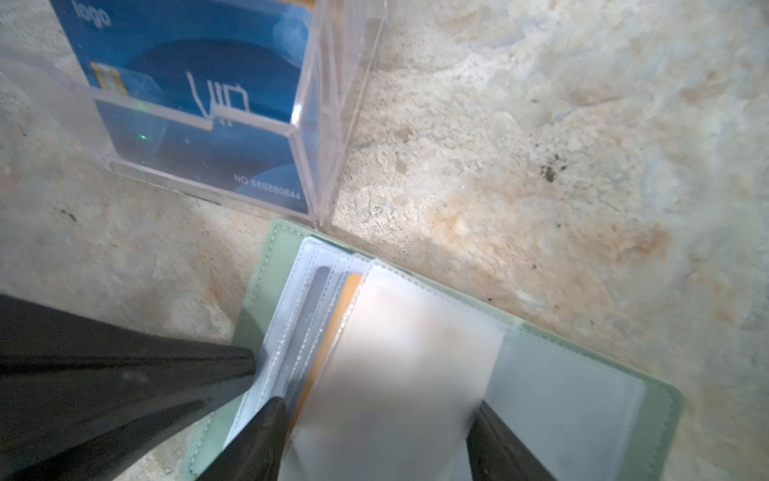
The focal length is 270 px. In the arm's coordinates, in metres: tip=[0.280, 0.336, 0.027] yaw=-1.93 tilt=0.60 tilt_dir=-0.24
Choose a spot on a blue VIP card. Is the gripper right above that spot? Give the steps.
Blue VIP card: pixel (190, 55)
Going straight down, the gripper lands at: (367, 414)
Error right in the image ~ -0.050 m
Error up in the image ~ 0.105 m
Image right, in the arm's axes = (cos(yaw), sin(yaw)) = (cos(-1.93), sin(-1.93)) = (-0.352, -0.936)
Image up, in the arm's axes = (-sin(yaw), cos(yaw)) = (0.936, -0.352)
Move = error right * image right + error up * image up = -0.050 * (-0.352, -0.936) + 0.105 * (0.936, -0.352) = (0.116, 0.010) m
New position = tip + move = (0.280, 0.336) + (0.116, 0.010) = (0.396, 0.346) m
Length of the move = sqrt(0.116**2 + 0.010**2) = 0.116 m
Lined up (within 0.02 m)? 0.116 >= 0.02, so no
